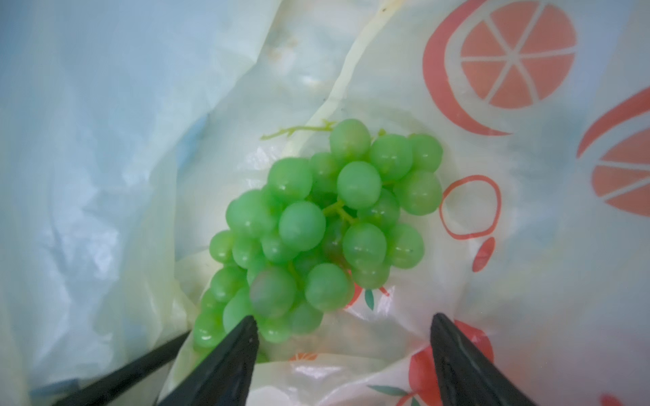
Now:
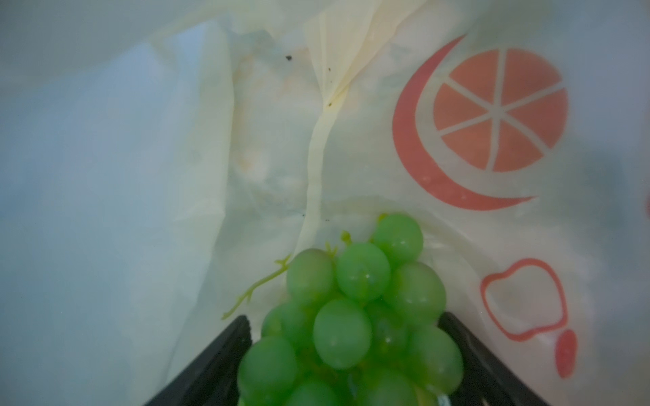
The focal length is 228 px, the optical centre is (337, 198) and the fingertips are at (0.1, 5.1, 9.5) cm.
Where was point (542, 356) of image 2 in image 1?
[466, 254]
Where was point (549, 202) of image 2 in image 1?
[520, 140]
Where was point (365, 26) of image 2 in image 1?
out of view
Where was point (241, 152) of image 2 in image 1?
[273, 46]
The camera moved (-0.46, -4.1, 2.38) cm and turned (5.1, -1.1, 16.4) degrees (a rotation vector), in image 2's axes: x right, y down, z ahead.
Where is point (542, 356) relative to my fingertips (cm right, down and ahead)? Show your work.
Match in image 1: (466, 254)
Lens distortion: small
Without the rotation = (466, 254) rotated by (-5.1, 1.1, -16.4) degrees = (488, 236)
Parallax in y = 236 - 356 = -120 px
Pixels from centre = 236 - 198 = 38 px
Depth = (focal length * move down - pixels from centre * move ahead) / parallax = (228 * (-4.1) - 38 * 2.38) / (-120) = (-934.8 - 90.44) / (-120) = -1025.24 / (-120) = 8.5 cm
Right of the camera: about 7.6 cm
Down from the camera: about 5.5 cm
From the fingertips = (right, down, depth) - fingertips = (7.6, 5.5, 8.5) - (0.1, 5.1, 9.5) = (7.5, 0.4, -1.0) cm
Is that point where the fingertips would close? no
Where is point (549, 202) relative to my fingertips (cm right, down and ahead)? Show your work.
Match in image 1: (520, 140)
Lens distortion: small
Without the rotation = (520, 140) rotated by (-5.1, 1.1, -16.4) degrees = (501, 111)
Parallax in y = 111 - 202 = -91 px
Pixels from centre = 111 - 198 = -87 px
Depth = (focal length * move down - pixels from centre * move ahead) / parallax = (228 * (-4.1) - (-87) * 2.38) / (-91) = (-934.8 - (-207.06)) / (-91) = -727.74 / (-91) = 8.0 cm
Right of the camera = (x - centre x) * depth / focal length = (549 - 337) * 8.0 / 228 = 7.4 cm
Down from the camera = (y - centre y) * depth / focal length = (202 - 198) * 8.0 / 228 = 0.1 cm
From the fingertips = (right, down, depth) - fingertips = (7.4, 0.1, 8.0) - (0.1, 5.1, 9.5) = (7.3, -5.0, -1.5) cm
Is that point where the fingertips would close? no
